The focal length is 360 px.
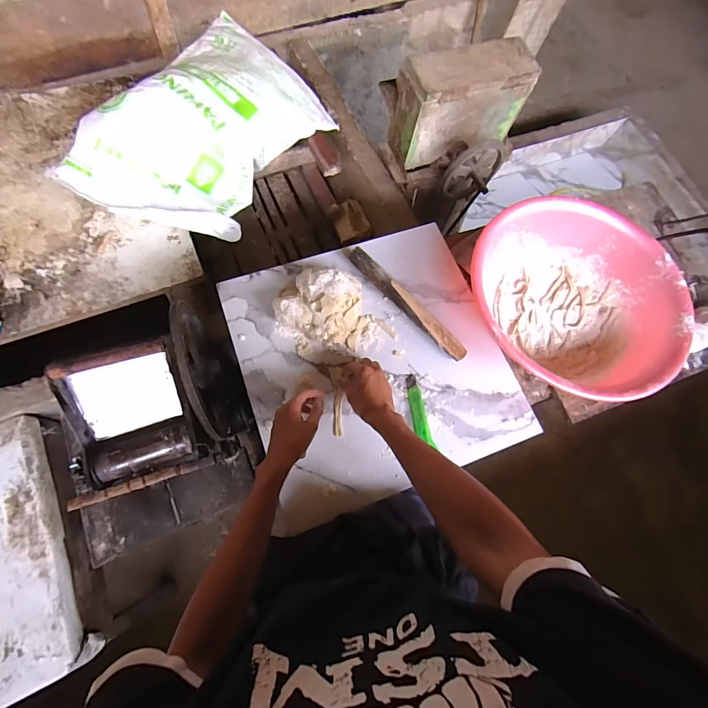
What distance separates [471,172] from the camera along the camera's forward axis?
1.050 meters

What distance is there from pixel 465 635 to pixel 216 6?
1673 mm

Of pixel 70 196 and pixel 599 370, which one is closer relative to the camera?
pixel 599 370

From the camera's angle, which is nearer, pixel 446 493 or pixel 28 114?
pixel 446 493

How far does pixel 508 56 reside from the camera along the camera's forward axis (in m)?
0.923

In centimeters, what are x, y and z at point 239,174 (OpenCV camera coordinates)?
(-30.6, -47.7, 97.2)

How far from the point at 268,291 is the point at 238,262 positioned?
0.509m

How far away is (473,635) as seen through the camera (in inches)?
11.83

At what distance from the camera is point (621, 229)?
0.750 meters

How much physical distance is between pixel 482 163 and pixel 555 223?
363 millimetres

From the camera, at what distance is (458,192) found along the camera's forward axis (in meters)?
1.139

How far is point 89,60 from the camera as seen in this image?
1149 mm

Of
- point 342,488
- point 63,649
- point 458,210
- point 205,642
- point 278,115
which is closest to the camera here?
point 205,642

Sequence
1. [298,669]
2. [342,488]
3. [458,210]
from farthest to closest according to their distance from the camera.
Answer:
[458,210], [342,488], [298,669]

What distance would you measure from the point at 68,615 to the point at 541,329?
1117 mm

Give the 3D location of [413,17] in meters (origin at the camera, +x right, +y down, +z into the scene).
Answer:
(0.239, -1.353, 1.468)

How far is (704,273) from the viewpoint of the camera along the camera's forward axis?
87.6 centimetres

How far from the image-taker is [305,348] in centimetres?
70.1

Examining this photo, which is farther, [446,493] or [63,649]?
[63,649]

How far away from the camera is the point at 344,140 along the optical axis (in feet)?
3.807

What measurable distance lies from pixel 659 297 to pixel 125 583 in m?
1.607

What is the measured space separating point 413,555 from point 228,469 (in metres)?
0.496

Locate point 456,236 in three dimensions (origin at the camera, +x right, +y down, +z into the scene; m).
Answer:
(0.229, -0.262, 0.817)
